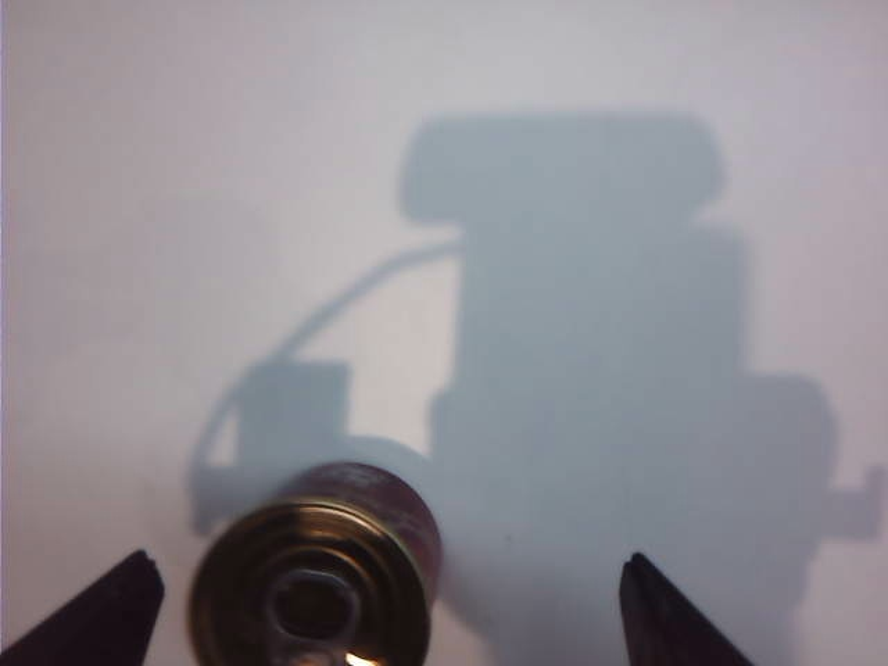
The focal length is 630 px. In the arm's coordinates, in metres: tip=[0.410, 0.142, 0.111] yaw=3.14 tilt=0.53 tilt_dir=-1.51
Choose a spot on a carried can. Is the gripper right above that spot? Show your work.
Carried can: at (322, 579)
Spot straight below the gripper: (435, 459)
Error right in the image ~ -0.022 m
Error up in the image ~ -0.018 m
Image right, in the arm's axes = (cos(yaw), sin(yaw)) = (cos(3.14), sin(3.14)) = (-1.000, 0.002)
Image up, in the arm's axes = (-sin(yaw), cos(yaw)) = (-0.002, -1.000)
Move = error right * image right + error up * image up = -0.022 * (-1.000, 0.002) + (-0.018) * (-0.002, -1.000) = (0.022, 0.018) m
New position = tip + move = (0.410, 0.142) + (0.022, 0.018) = (0.432, 0.160) m
Distance to move = sqrt(0.022**2 + 0.018**2) = 0.028 m
Lined up (within 0.02 m)? 0.028 >= 0.02, so no
